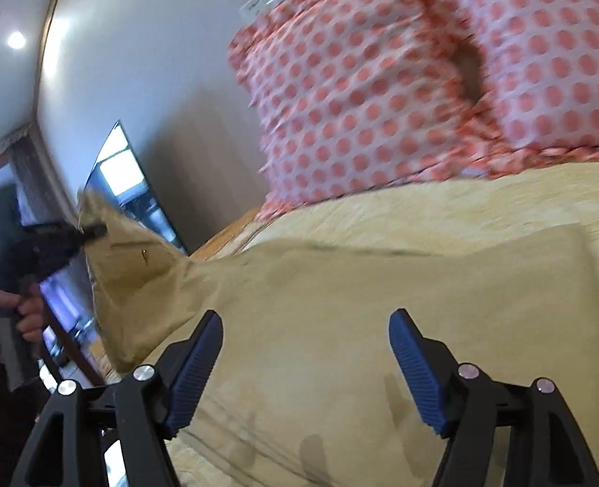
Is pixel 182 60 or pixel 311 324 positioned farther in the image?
pixel 182 60

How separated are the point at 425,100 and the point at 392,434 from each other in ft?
1.42

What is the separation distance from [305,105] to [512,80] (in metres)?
0.36

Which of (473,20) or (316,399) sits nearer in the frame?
(316,399)

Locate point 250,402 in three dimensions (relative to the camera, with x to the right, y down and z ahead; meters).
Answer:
(-0.036, 0.116, 0.186)

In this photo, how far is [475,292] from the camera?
6.78 inches

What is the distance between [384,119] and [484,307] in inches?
13.73

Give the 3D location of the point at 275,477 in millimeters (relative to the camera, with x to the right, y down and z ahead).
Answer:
(-14, 129, 120)

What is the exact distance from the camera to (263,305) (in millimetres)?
292

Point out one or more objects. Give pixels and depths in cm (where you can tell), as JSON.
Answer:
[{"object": "yellow bedspread", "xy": [591, 198]}, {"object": "khaki pants", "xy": [355, 311], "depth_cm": 22.4}, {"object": "dark screen", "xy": [129, 180], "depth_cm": 93.1}]

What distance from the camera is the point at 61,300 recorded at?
277.2cm

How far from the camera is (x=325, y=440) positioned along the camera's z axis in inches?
5.28

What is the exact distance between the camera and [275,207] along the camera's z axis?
660 millimetres

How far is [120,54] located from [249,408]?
1.33 m

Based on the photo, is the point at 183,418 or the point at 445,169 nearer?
the point at 183,418

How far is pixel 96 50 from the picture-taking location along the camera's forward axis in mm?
911

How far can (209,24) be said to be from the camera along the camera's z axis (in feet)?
1.98

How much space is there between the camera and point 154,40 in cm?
72.2
